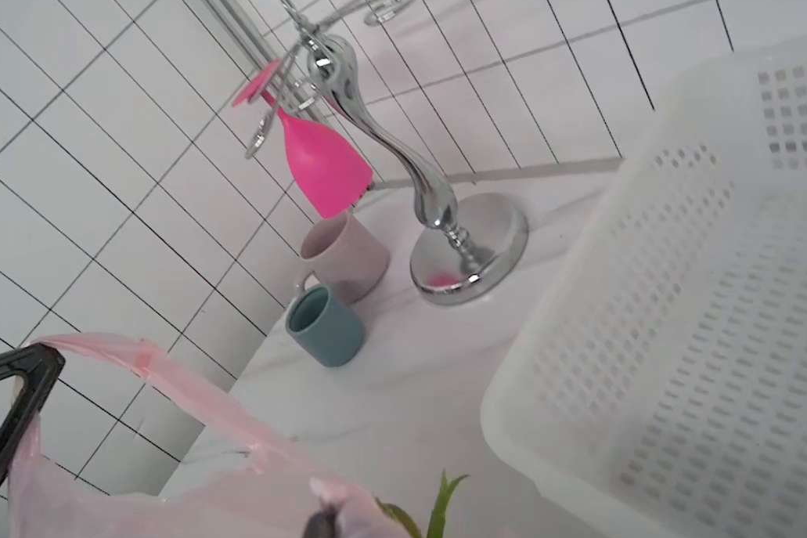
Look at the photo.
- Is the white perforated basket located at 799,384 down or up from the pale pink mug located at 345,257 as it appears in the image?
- down
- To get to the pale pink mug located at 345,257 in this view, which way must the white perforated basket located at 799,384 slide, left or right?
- left
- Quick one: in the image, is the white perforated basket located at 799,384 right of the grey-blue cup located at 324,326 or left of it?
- right
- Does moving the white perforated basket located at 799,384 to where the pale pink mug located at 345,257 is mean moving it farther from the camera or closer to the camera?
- farther
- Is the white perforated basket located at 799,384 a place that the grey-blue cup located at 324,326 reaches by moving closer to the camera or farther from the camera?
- closer
